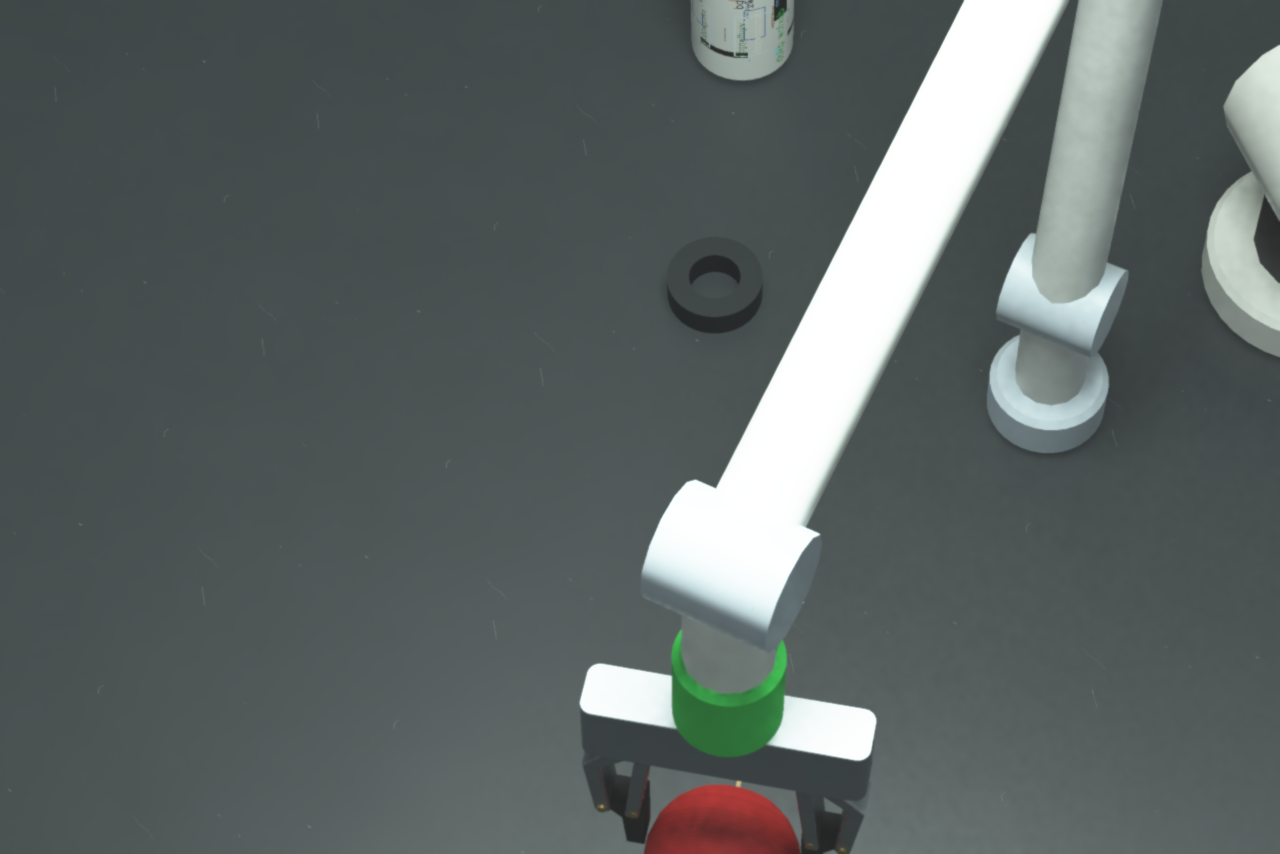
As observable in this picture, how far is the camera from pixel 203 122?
2027 mm

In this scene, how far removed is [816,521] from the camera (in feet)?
6.11

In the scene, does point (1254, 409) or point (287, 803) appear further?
point (1254, 409)

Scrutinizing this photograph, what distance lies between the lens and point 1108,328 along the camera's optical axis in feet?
5.92

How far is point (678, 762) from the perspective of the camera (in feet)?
4.70

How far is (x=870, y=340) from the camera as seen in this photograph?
1.32 m

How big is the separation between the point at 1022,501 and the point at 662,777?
27.8 cm

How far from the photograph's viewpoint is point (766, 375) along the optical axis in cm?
191.6

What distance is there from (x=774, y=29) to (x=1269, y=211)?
339 millimetres

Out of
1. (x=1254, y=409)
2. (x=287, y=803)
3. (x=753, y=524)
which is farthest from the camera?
(x=1254, y=409)

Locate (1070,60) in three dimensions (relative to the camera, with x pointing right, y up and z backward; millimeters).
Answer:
(224, 191, -1627)

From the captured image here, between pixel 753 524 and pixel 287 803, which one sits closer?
pixel 753 524

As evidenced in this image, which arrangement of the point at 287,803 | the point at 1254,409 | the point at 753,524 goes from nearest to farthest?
the point at 753,524, the point at 287,803, the point at 1254,409

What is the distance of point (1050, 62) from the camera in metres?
2.03

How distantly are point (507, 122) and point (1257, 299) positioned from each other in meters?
0.49

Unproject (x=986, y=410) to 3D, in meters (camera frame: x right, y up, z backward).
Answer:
(0.210, 0.010, -1.899)

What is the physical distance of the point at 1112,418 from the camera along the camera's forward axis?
1.89 meters

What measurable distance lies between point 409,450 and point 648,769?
0.49m

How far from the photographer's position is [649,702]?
1.42m

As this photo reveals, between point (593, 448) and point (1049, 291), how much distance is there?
11.93 inches

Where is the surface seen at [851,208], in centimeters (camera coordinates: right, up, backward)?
(13.4, 13.8, -197.8)

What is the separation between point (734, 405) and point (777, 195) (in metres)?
0.16
